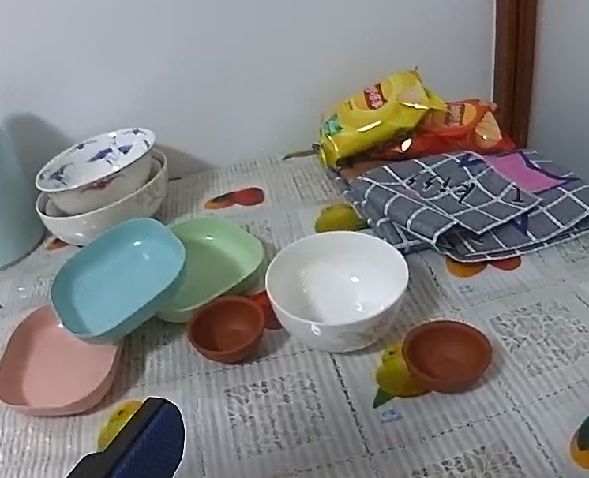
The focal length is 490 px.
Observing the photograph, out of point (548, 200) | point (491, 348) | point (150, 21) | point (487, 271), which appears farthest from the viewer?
point (150, 21)

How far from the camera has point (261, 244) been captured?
1.665 feet

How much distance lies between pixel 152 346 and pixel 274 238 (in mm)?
191

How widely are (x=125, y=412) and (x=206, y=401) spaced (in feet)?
0.25

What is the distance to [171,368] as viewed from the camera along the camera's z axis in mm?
425

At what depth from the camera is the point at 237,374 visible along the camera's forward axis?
0.41 m

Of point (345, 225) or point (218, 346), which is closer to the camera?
point (218, 346)

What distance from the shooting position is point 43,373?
43.2 cm

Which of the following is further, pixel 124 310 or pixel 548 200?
pixel 548 200

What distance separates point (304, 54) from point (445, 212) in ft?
1.19

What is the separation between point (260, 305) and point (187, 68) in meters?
0.41

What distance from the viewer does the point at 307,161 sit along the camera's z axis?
0.74m

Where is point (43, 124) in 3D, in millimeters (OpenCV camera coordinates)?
(-396, -178, 673)

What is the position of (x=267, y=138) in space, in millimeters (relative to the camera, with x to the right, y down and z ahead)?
(-46, -160, 772)

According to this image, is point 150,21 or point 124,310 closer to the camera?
point 124,310

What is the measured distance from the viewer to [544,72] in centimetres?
70.3

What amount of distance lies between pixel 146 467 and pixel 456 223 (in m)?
0.40

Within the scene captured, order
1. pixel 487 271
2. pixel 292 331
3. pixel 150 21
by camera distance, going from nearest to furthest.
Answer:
pixel 292 331
pixel 487 271
pixel 150 21

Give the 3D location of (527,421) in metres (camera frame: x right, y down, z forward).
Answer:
(0.173, 0.139, 0.319)

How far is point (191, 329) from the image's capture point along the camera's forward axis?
16.52 inches

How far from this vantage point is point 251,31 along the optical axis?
0.68 meters

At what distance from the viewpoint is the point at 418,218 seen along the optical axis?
464mm

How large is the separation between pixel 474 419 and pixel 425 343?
2.98 inches
